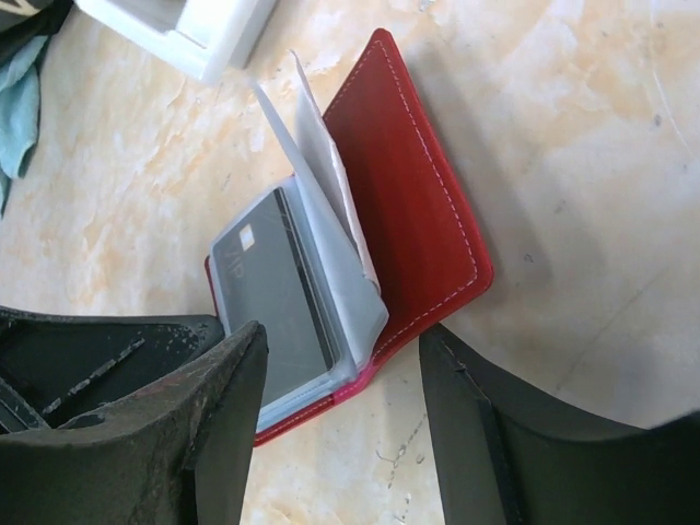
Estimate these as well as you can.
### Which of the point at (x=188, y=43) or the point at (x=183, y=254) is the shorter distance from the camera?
the point at (x=188, y=43)

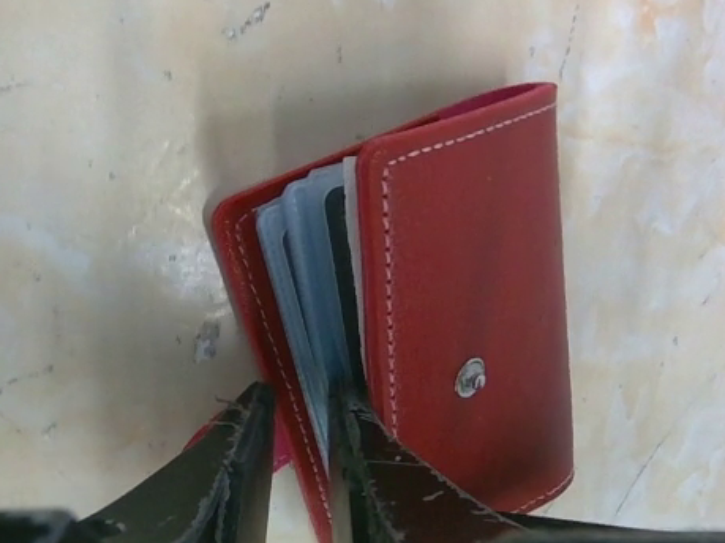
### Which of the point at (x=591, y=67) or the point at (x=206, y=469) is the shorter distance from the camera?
the point at (x=206, y=469)

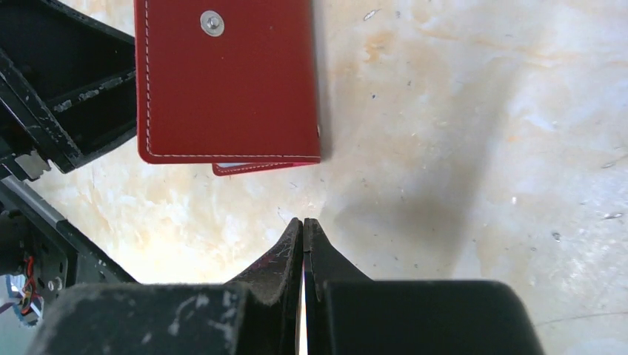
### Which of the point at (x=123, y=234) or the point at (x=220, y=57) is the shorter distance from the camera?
the point at (x=220, y=57)

